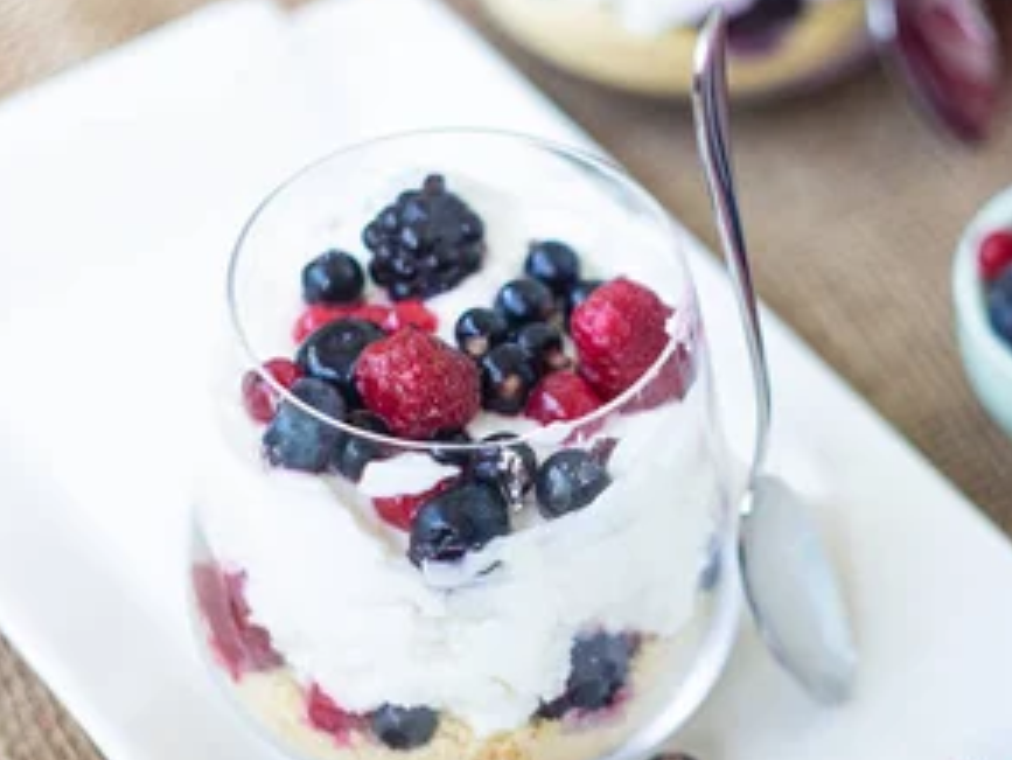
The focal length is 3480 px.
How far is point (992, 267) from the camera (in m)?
0.645
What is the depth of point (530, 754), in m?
0.557
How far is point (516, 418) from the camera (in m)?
0.538
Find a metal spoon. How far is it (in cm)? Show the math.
Location: (772, 502)
Edges: (709, 19), (821, 698)
Size in the image = sqrt((821 - 709)**2 + (698 - 19)**2) = 688 px
Actual size ~ 11.8 cm
Distance from the camera = focal length * actual size / size in the image = 3480 * 11.8 / 688 = 59.7 cm
